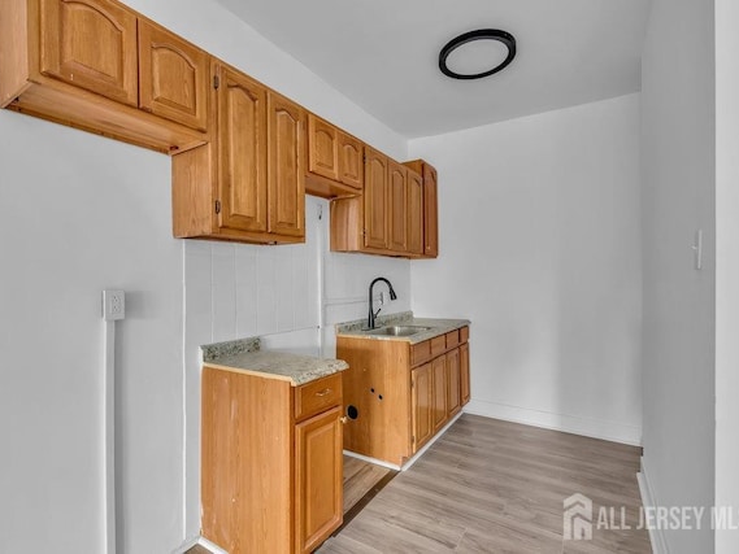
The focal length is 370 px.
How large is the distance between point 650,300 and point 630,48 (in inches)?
61.4

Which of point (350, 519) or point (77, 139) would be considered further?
point (350, 519)

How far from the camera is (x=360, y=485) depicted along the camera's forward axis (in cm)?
232

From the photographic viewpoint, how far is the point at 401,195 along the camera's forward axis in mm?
3074

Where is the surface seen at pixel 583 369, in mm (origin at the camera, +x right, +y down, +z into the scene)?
(1727, 746, 3089)

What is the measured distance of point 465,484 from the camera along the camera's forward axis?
2318mm

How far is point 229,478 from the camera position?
1.68 metres

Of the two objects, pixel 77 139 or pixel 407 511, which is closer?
pixel 77 139

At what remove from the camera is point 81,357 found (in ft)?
4.43

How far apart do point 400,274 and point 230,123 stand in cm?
233

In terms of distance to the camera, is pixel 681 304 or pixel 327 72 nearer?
pixel 681 304

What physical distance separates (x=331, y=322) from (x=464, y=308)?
144 cm

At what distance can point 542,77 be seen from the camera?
2.67 m

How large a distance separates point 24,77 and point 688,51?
2.03m

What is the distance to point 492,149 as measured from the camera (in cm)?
343

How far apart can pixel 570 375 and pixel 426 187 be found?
202 cm

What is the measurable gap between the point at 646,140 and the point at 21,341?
3035 mm

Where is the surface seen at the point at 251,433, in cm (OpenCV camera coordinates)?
(-52, 69, 161)

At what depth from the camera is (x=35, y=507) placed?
1.23 meters

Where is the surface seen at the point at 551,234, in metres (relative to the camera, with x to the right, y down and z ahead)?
(1.53, -0.36, 3.21)

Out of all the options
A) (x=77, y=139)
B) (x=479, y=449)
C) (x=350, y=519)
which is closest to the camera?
(x=77, y=139)

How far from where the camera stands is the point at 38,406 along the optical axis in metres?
1.24

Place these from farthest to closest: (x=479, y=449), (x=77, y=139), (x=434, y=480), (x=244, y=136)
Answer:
(x=479, y=449) → (x=434, y=480) → (x=244, y=136) → (x=77, y=139)
